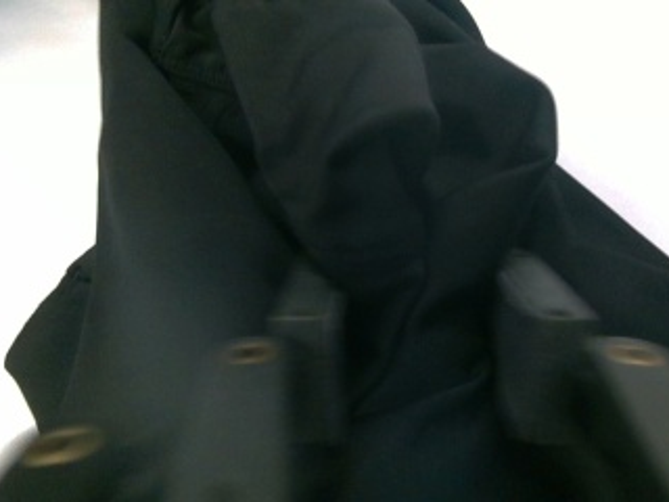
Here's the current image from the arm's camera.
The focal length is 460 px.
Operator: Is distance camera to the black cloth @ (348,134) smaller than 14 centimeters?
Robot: yes
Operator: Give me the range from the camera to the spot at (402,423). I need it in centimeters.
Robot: 9.1 centimeters from the camera.
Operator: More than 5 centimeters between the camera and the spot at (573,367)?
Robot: yes
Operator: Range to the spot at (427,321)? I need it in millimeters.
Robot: The depth is 96 millimeters.
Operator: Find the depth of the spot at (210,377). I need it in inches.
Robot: The depth is 2.6 inches.
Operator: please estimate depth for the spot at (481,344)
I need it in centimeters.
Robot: Somewhere near 9.8 centimeters.
